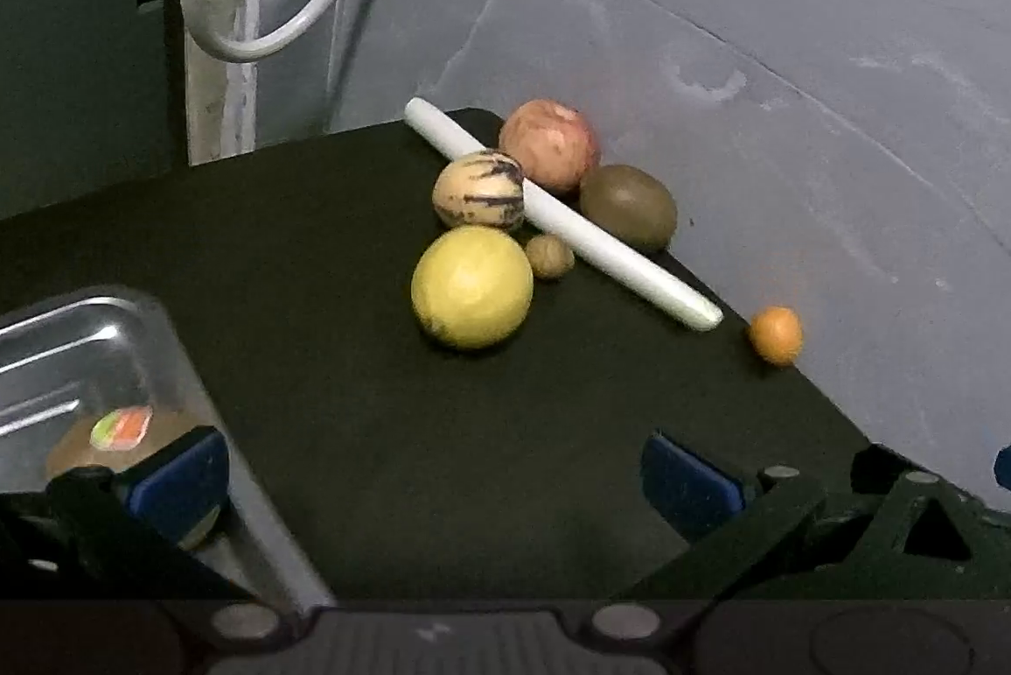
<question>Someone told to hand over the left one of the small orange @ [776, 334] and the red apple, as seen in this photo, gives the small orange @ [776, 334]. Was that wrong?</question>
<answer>Yes</answer>
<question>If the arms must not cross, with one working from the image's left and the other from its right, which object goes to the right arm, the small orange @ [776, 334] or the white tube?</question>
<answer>The small orange</answer>
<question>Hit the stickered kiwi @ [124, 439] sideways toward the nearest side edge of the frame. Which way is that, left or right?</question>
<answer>Left</answer>
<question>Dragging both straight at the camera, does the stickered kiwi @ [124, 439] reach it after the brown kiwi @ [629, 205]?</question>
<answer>No</answer>
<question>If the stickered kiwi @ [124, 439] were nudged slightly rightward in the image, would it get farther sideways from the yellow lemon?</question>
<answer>No</answer>
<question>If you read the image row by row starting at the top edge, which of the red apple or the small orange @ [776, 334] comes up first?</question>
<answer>The red apple</answer>
